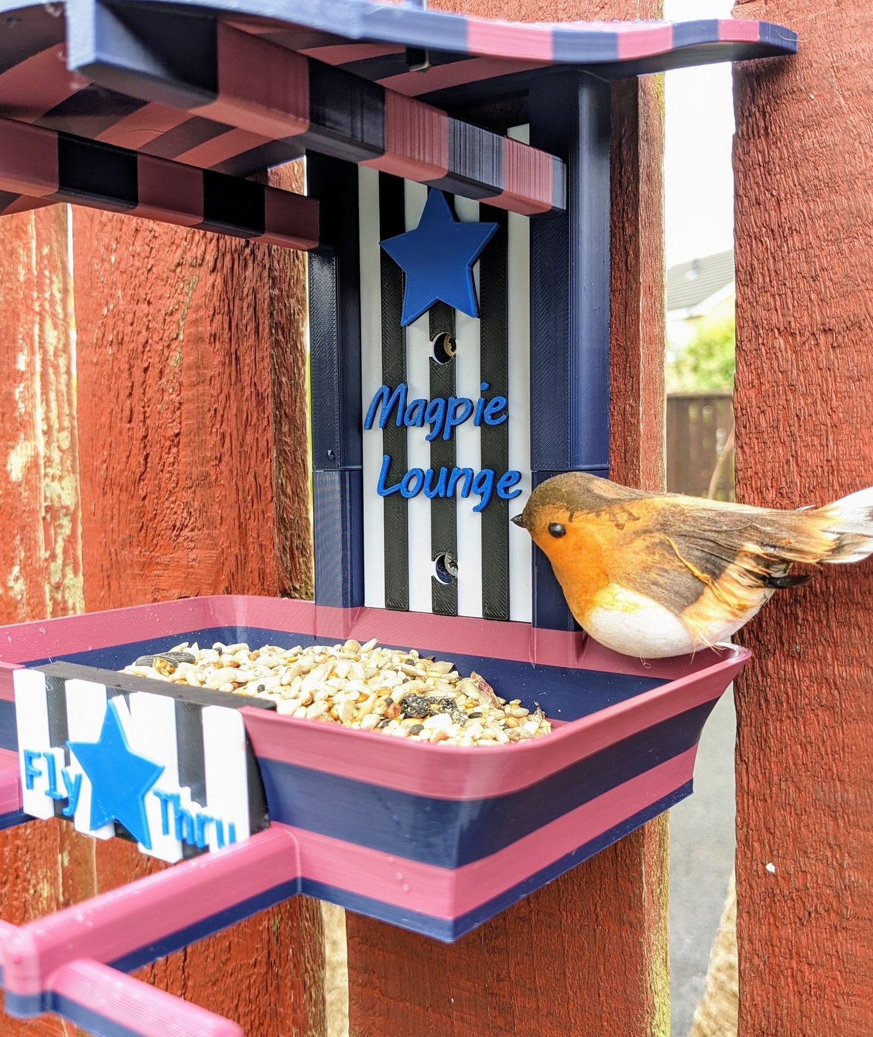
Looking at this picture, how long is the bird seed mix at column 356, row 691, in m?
~0.140 metres
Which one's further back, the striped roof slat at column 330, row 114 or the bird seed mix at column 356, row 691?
the bird seed mix
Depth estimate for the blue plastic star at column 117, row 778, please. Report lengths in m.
~0.419 metres
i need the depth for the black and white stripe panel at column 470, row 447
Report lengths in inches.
~20.7 inches
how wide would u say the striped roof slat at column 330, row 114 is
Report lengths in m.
~0.022 metres
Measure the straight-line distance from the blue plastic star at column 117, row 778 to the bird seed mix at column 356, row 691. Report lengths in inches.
~3.3 inches
